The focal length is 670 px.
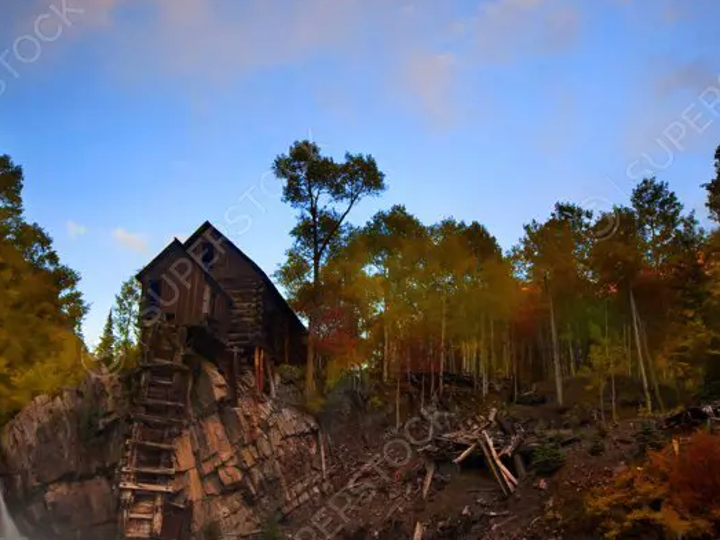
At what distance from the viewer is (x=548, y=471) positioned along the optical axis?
2274cm

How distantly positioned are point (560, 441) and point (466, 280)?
14584 mm

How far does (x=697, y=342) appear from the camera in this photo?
99.2 ft

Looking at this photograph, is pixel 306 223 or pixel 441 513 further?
pixel 306 223

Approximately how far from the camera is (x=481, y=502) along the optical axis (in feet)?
74.1

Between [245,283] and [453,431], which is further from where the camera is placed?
[245,283]

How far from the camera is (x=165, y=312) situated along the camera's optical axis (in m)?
31.7

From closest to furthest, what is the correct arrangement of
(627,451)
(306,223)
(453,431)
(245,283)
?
(627,451) < (453,431) < (245,283) < (306,223)

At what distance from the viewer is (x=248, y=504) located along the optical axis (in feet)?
83.5

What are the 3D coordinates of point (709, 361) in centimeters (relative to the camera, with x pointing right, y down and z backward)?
(1563, 415, -3095)

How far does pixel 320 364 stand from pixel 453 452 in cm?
1296

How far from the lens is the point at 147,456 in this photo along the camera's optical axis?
22740 millimetres

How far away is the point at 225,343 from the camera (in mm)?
30445

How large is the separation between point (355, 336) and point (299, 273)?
5.37 metres

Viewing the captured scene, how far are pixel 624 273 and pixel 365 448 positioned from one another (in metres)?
14.2

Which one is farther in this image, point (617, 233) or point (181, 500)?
point (617, 233)

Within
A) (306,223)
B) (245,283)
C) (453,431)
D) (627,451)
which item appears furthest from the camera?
(306,223)

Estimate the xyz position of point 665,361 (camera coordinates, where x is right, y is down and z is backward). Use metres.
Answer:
(15.34, 4.66, -34.66)

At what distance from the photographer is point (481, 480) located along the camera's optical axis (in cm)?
2406

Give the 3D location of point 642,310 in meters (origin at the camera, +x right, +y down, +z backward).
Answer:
(14.31, 2.11, -35.05)

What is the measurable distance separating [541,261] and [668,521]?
879 inches

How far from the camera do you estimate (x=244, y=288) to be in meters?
33.8

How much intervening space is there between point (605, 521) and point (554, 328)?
65.2ft
